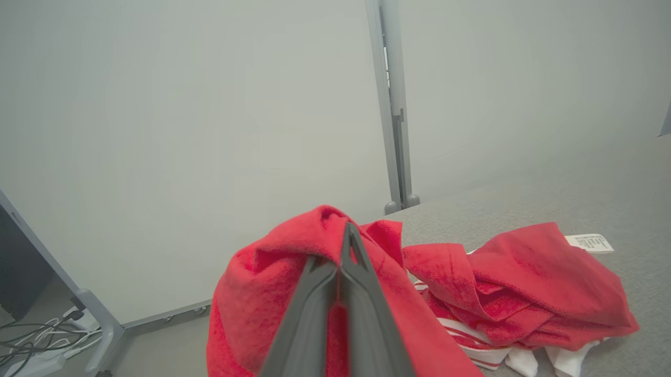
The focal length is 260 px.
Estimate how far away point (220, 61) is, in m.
0.569
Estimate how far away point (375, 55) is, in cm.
63.3
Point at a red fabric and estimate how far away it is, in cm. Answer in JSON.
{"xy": [530, 289], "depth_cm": 20.5}
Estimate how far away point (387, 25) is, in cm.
60.5
